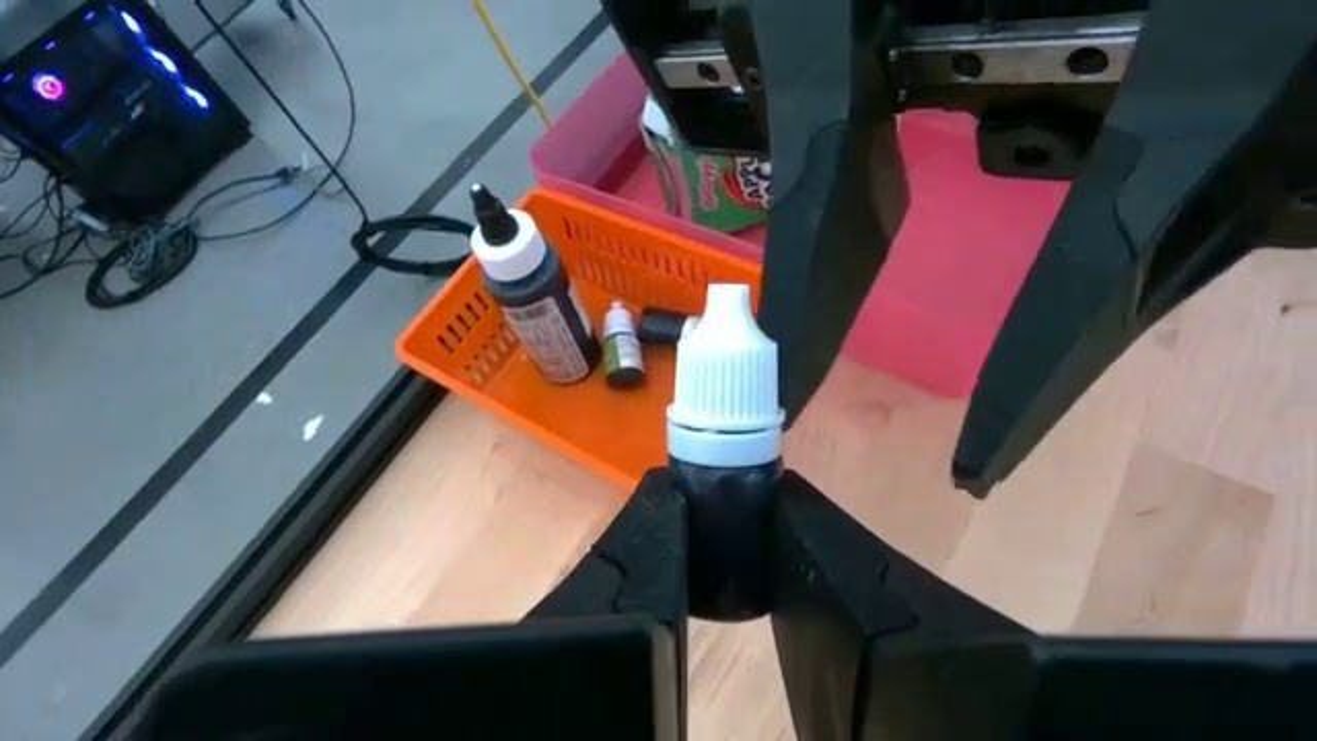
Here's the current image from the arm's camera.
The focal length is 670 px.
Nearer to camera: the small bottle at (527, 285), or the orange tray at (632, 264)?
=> small bottle
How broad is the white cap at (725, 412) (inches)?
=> 0.6
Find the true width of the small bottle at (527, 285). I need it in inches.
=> 1.2
